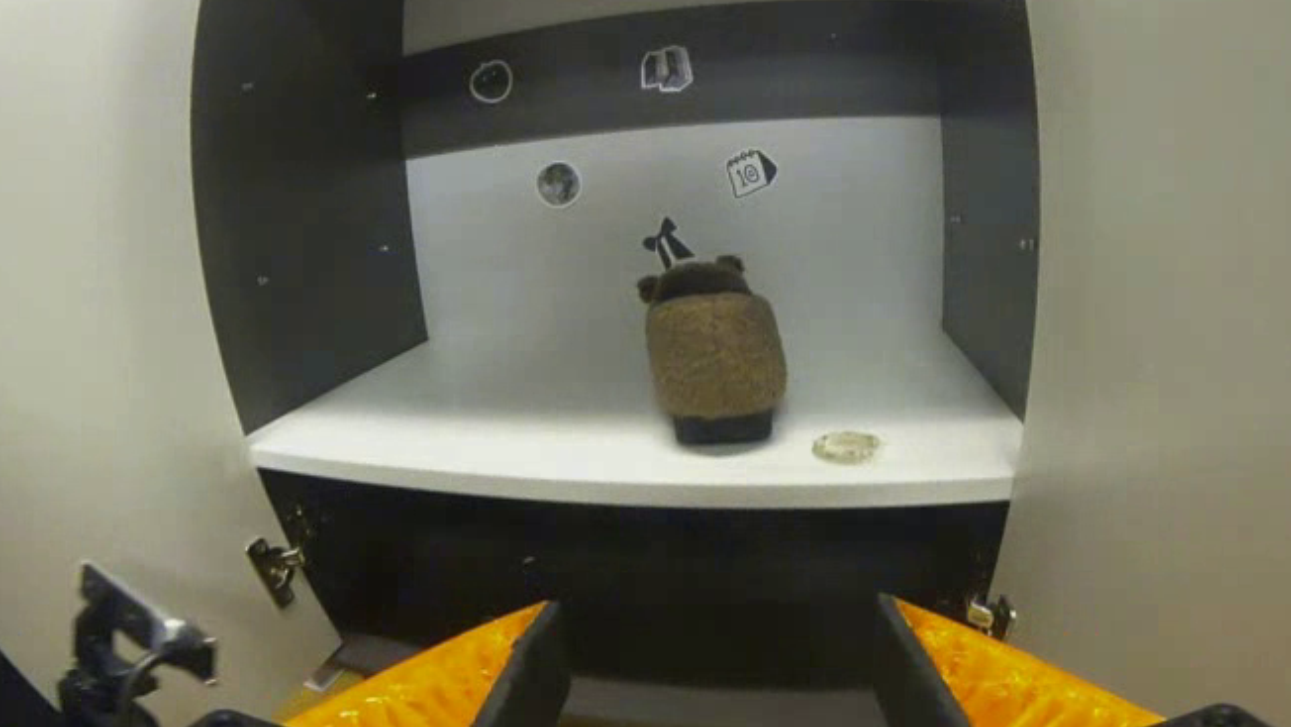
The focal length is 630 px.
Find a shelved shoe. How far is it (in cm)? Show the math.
Position in the image: (715, 359)
Edges: (647, 360), (781, 342)
Apparent size = sqrt((781 - 647)^2 + (360 - 342)^2) = 135 px
Physical size ≈ 6.6 cm
Distance from the camera = focal length * physical size / apparent size = 630 * 6.6 / 135 = 30.8 cm
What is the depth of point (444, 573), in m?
0.488
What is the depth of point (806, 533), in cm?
54.1
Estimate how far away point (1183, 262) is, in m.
0.151
